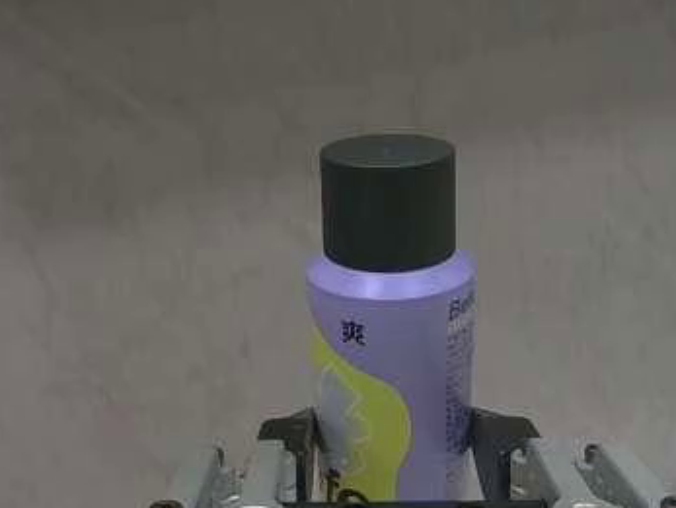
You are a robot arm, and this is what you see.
[INFO] estimated depth of the spot at pixel (310, 127): 41 cm
[INFO] the spot at pixel (486, 36) camera range: 41 cm
[INFO] camera depth of the spot at pixel (92, 59): 39 cm
[INFO] estimated depth of the spot at pixel (115, 80): 39 cm
